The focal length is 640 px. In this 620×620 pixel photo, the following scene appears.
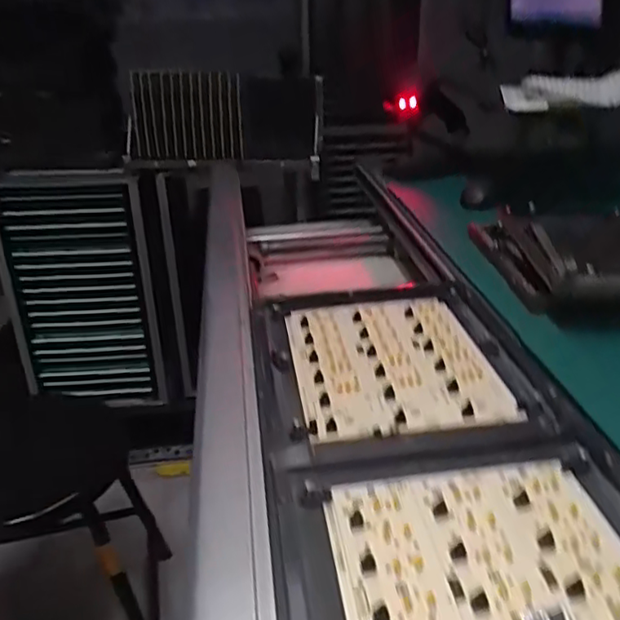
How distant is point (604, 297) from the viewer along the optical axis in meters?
0.57

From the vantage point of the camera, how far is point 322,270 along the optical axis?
1074 millimetres

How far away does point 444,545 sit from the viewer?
0.38 meters

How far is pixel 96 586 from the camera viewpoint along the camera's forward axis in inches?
48.47

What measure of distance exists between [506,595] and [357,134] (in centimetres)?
133.5

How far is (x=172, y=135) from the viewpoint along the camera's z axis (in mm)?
1868

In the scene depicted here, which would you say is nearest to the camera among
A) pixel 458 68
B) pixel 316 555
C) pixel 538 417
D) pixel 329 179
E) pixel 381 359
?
pixel 316 555

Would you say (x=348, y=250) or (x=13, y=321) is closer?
(x=348, y=250)

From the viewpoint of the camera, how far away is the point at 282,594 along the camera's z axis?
1.167 feet

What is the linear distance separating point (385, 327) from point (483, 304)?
0.336ft

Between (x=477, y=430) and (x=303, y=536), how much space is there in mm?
164

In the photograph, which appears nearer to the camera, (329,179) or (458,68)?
(458,68)

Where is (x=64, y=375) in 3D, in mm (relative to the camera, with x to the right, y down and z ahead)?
(-571, 152, 1484)

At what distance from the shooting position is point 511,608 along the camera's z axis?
339 mm

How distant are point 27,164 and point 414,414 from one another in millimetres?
1041

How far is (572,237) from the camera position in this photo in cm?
70.8

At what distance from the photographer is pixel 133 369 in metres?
1.50

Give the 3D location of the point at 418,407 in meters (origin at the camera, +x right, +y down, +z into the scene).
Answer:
(0.085, 0.077, 0.505)

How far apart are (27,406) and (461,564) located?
1359 millimetres

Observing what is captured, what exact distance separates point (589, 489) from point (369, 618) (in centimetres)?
17.9

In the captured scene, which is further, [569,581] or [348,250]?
[348,250]

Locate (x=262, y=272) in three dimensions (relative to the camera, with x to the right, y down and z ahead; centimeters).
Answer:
(-7.5, -5.8, 100.8)

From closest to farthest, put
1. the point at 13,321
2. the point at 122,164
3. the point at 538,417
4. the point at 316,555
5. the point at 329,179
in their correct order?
the point at 316,555 < the point at 538,417 < the point at 122,164 < the point at 13,321 < the point at 329,179
